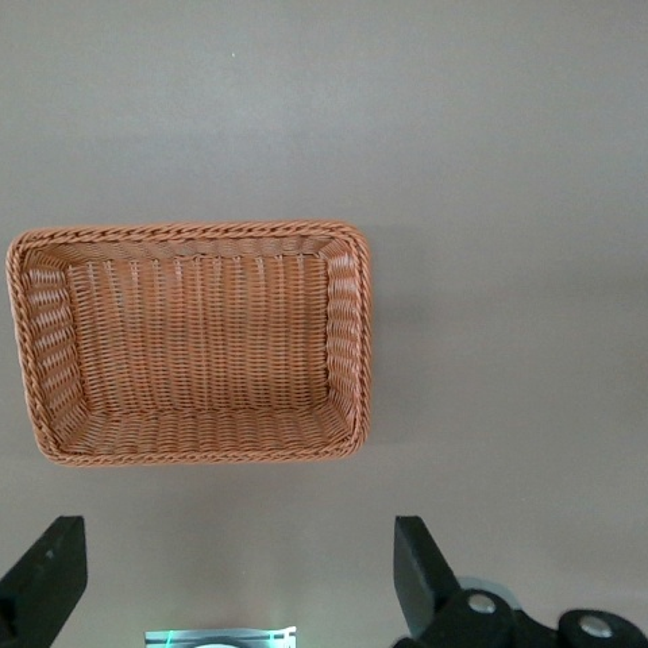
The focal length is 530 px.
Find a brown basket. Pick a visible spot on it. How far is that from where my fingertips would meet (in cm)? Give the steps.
Where the fingertips would meet: pixel (241, 527), depth ≈ 16.4 cm
Brown basket: pixel (358, 338), depth ≈ 50.8 cm
Ahead = object depth - fingertip depth = 50.8 - 16.4 = 34.4 cm
Right of the fingertips ≈ 9.2 cm
Down from the fingertips ≈ -5.4 cm
Distance = sqrt(ahead^2 + right^2 + down^2) = sqrt(34.4^2 + 9.2^2 + (-5.4)^2) = 36.0 cm
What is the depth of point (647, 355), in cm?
58.3
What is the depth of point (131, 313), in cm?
55.5
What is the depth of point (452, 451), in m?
0.61
